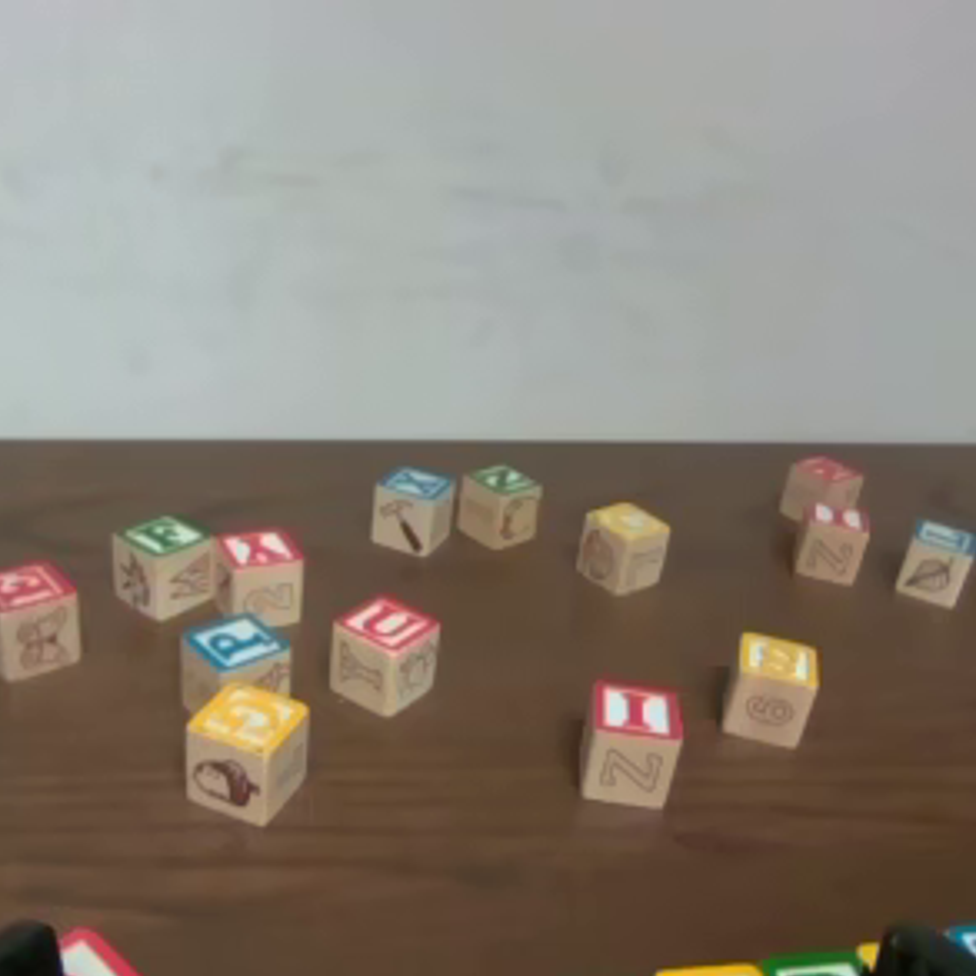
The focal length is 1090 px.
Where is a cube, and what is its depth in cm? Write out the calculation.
Location: (244, 744)
Edge pixels: (225, 814), (266, 691)
Apparent size = √((266 − 225)² + (814 − 691)²) = 130 px
True size ≈ 4.2 cm
Distance from the camera = focal length × true size ÷ apparent size = 1090 × 4.2 ÷ 130 = 35.2 cm
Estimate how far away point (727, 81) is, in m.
0.589
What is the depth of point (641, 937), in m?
0.330
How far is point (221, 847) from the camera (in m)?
0.341
